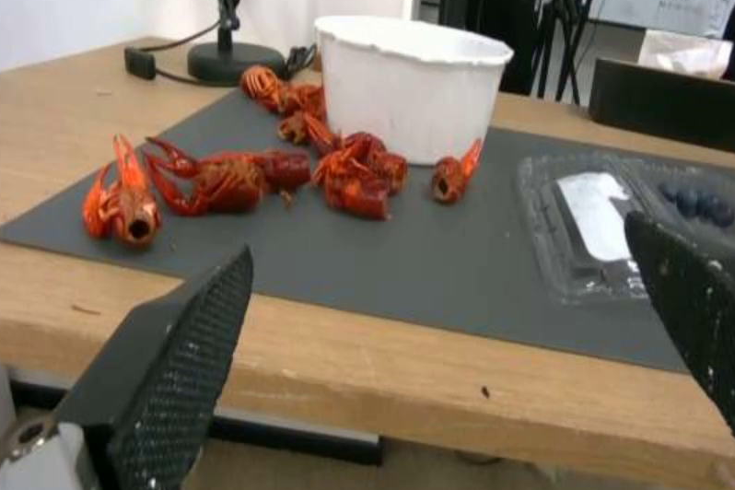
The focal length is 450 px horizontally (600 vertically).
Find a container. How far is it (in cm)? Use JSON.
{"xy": [415, 83], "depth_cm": 42.7}
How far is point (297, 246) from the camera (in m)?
0.32
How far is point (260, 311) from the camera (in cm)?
26.1
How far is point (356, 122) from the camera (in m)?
0.46
